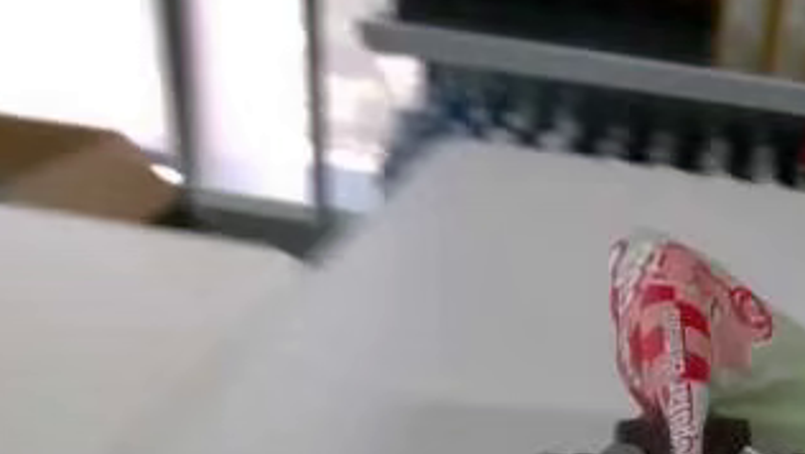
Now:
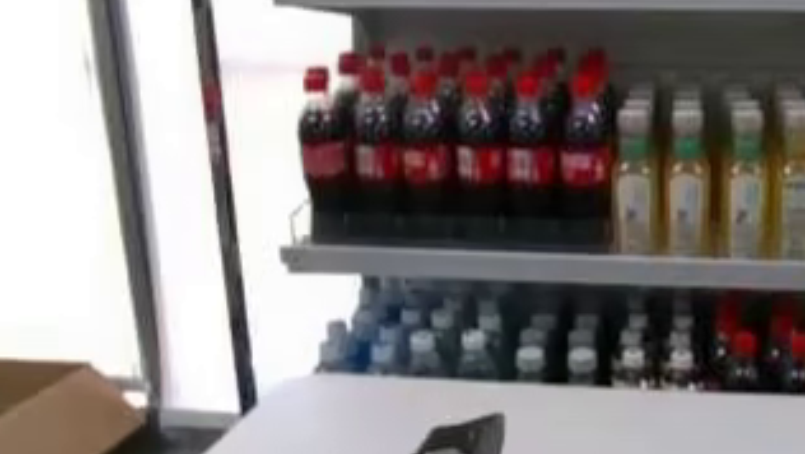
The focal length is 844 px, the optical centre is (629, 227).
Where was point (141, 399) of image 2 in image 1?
[171, 175]
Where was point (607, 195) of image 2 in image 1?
[717, 4]
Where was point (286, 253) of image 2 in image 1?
[361, 28]
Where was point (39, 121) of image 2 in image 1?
out of view
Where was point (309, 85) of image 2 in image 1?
out of view
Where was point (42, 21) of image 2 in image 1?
out of view
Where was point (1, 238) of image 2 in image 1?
out of view
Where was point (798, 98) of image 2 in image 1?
out of view
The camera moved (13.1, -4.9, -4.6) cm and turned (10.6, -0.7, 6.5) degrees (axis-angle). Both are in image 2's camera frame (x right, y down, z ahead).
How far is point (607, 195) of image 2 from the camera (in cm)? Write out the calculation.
Same point in image 1: (717, 4)
Lens distortion: small
With the camera's turn undone = (717, 4) rotated by (-10.6, 0.7, -6.5) degrees = (708, 156)
Disparity in x = 708 - 607 = 101 px
Pixels from centre = 708 - 629 = 79 px
Depth = (focal length * move right - pixels from centre * move ahead) / disparity = (844 * 13.1 - 79 * (-4.6)) / 101 = (11056.4 - (-363.4)) / 101 = 11419.8 / 101 = 113.1 cm
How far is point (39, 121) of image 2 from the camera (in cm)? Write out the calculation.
Same point in image 1: out of view, so can't triangulate
Depth by eye ~ 181.4 cm
